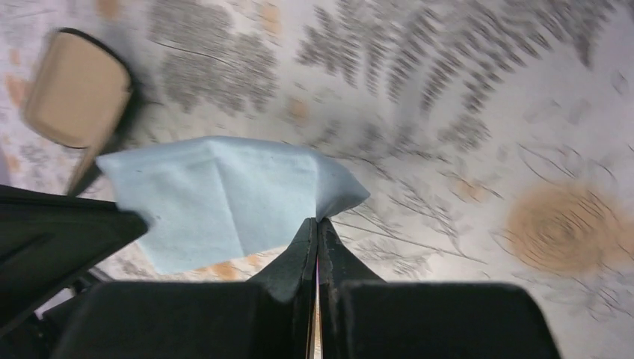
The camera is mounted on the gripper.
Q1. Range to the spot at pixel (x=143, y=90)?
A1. 28.2 cm

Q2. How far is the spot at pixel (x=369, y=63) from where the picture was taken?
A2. 17.2 cm

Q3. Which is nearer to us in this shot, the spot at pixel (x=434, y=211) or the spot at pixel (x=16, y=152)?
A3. the spot at pixel (x=434, y=211)

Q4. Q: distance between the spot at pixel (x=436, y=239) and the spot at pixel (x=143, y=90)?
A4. 26.8 cm

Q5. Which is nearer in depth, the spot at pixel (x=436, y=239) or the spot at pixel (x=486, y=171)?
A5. the spot at pixel (x=486, y=171)

